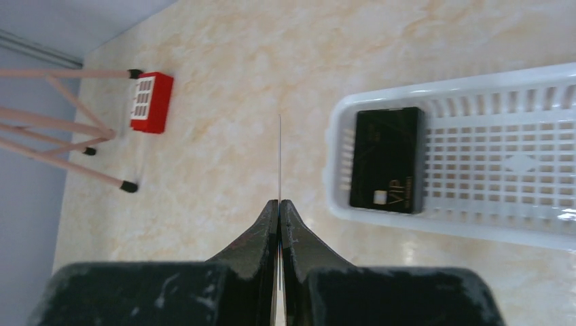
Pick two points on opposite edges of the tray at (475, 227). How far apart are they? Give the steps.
True span ~ 10.7 cm
Edges: (450, 80), (450, 234)
Apparent span = 234 - 80 = 154 px
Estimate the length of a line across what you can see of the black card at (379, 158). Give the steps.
True span ~ 5.4 cm
Edges: (354, 157), (422, 160)
Apparent span = sqrt((422 - 354)**2 + (160 - 157)**2) = 68 px
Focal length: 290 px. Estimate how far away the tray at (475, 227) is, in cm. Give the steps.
Depth = focal length * true span / apparent span = 290 * 10.7 / 154 = 20.1 cm
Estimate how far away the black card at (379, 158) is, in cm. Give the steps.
Depth = focal length * true span / apparent span = 290 * 5.4 / 68 = 23.0 cm
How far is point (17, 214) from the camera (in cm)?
72.8
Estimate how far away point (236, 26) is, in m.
0.421
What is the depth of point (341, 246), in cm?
28.3
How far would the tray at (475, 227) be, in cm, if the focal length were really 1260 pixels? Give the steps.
Depth = focal length * true span / apparent span = 1260 * 10.7 / 154 = 87.5 cm
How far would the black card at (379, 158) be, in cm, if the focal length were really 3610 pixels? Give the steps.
Depth = focal length * true span / apparent span = 3610 * 5.4 / 68 = 286.7 cm
